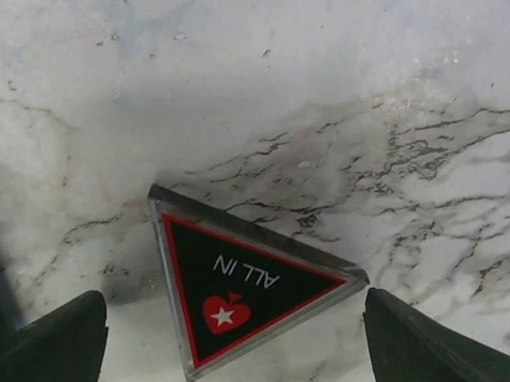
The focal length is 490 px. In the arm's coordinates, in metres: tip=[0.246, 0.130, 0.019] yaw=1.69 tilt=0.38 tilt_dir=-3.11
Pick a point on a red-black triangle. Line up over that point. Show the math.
Red-black triangle: pixel (241, 289)
Spot straight below the gripper: (235, 299)
Gap right in the image: about 0.001 m
Gap up in the image: about 0.004 m
Image right, in the arm's axes = (cos(yaw), sin(yaw)) = (cos(1.69), sin(1.69)) = (-0.119, 0.993)
Image up, in the arm's axes = (-sin(yaw), cos(yaw)) = (-0.993, -0.119)
Move = gap right * image right + gap up * image up = 0.001 * (-0.119, 0.993) + 0.004 * (-0.993, -0.119) = (-0.004, 0.001) m
Goal = tip + move = (0.246, 0.130) + (-0.004, 0.001) = (0.242, 0.131) m
Length of the move = sqrt((-0.004)^2 + 0.001^2) = 0.004 m
Lined up already (within 0.02 m)? 0.004 < 0.02, so yes
